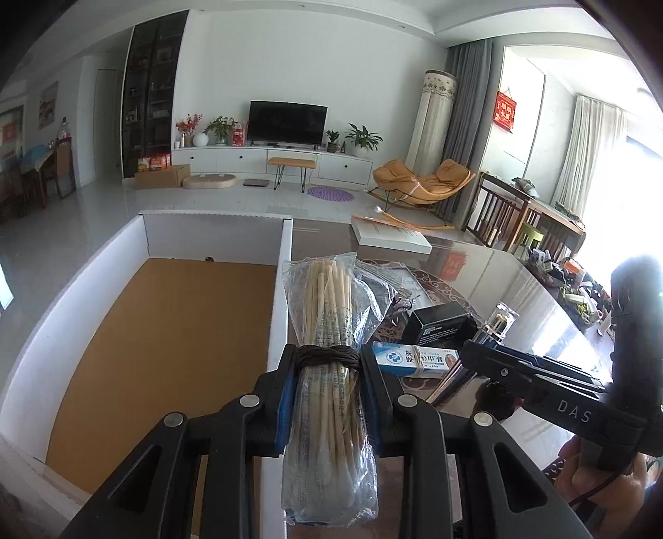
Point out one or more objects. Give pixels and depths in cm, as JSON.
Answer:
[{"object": "white box", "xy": [280, 307], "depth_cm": 25.8}]

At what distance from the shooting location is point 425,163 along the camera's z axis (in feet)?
8.375

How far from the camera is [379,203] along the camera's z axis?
2625 mm

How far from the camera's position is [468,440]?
62 mm

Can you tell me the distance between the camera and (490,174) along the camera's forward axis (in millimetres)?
2056

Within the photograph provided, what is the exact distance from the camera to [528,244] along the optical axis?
185.8 centimetres

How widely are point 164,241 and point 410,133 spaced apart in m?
3.222

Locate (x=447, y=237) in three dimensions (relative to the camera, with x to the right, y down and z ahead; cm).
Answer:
(120.5, -49.5, 226.7)

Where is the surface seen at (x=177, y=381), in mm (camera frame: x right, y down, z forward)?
(-183, 117, 266)

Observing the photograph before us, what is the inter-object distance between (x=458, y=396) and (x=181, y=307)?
0.447m

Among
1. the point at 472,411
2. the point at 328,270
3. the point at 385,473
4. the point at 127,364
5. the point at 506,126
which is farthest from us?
the point at 506,126

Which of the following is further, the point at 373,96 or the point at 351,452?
the point at 373,96

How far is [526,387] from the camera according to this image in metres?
0.105

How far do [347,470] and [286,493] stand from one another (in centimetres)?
2.7

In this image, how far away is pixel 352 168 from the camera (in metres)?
2.792

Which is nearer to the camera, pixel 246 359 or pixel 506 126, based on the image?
pixel 246 359

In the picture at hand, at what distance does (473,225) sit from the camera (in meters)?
2.378

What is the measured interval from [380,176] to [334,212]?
556 mm
